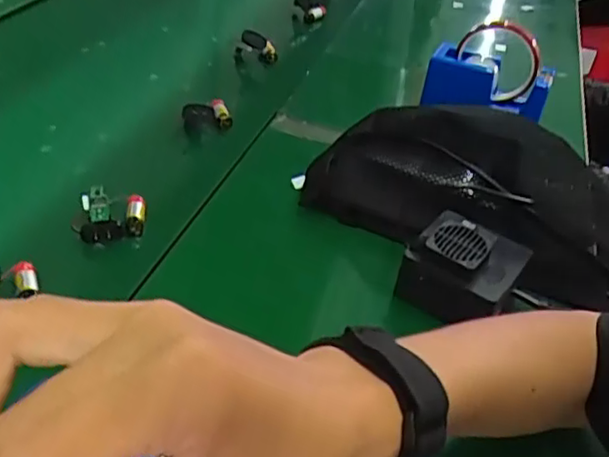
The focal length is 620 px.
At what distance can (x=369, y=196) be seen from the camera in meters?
0.542

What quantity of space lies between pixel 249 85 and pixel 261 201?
298 millimetres

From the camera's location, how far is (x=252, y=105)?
0.827 meters

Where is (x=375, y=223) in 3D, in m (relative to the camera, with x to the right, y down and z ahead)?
(0.062, -0.004, 0.544)

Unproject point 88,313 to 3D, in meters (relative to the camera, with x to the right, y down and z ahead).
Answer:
(-0.064, 0.025, 0.186)

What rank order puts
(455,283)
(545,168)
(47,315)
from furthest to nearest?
(545,168) > (455,283) > (47,315)

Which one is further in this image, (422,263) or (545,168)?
(545,168)

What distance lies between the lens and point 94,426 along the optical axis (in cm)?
14.6

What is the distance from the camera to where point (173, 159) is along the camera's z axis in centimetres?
66.8

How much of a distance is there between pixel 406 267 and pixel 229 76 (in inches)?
17.87

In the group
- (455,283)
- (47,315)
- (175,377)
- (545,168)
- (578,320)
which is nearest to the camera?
(175,377)

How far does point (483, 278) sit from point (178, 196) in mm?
358

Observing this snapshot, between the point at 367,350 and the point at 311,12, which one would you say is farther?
the point at 311,12

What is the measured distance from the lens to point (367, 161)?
0.545 metres

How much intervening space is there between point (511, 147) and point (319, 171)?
7.11 inches

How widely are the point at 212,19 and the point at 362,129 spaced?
0.886 meters

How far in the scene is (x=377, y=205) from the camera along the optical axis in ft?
1.777

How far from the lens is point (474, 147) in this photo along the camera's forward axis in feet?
1.913

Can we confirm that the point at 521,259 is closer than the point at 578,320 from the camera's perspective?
No

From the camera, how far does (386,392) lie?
226mm

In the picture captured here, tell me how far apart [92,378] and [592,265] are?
44.0 cm

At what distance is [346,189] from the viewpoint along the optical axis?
545mm

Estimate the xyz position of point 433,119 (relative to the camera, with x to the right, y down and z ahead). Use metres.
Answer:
(0.115, -0.098, 0.555)
